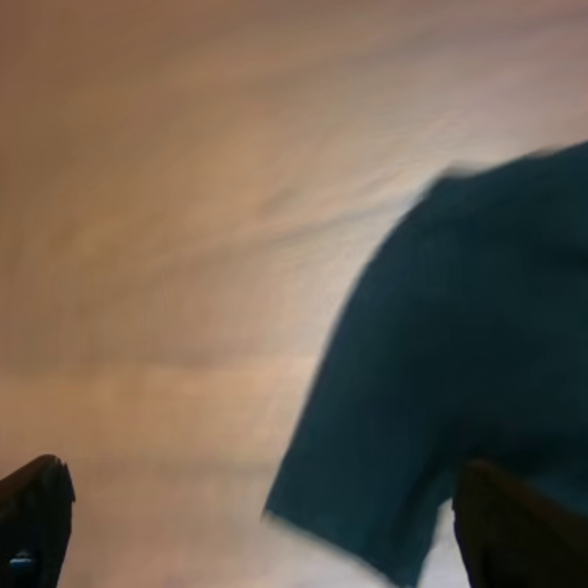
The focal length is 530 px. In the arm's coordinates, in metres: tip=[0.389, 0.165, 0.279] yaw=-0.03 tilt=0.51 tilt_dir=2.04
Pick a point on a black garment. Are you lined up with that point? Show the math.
Black garment: pixel (562, 340)
Spot straight below the gripper: (369, 348)
Error right in the picture: about 0.121 m
Error up in the picture: about 0.008 m
Picture right, in the arm's axes = (cos(yaw), sin(yaw)) = (cos(-0.03), sin(-0.03)) = (1.000, -0.030)
Picture up, in the arm's axes = (-sin(yaw), cos(yaw)) = (0.030, 1.000)
Move = error right * picture right + error up * picture up = 0.121 * (1.000, -0.030) + 0.008 * (0.030, 1.000) = (0.121, 0.004) m
Goal = tip + move = (0.389, 0.165) + (0.121, 0.004) = (0.510, 0.169) m
Length of the move = sqrt(0.121^2 + 0.004^2) = 0.121 m
Lined up (within 0.02 m)? 0.121 >= 0.02, so no
